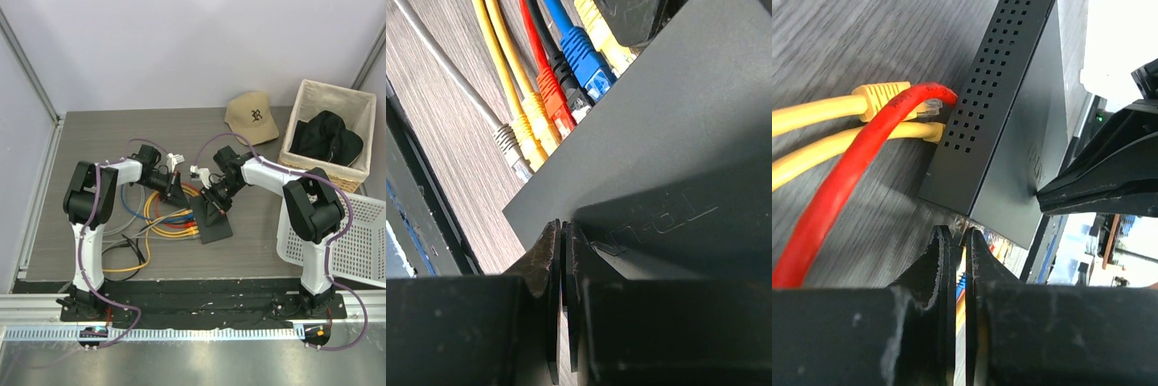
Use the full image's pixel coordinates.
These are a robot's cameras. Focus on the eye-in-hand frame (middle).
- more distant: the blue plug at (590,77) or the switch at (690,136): the blue plug
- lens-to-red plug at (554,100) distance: 5.8 in
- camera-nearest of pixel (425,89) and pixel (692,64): pixel (692,64)
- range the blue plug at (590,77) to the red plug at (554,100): 1.1 in
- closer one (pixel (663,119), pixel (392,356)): pixel (392,356)
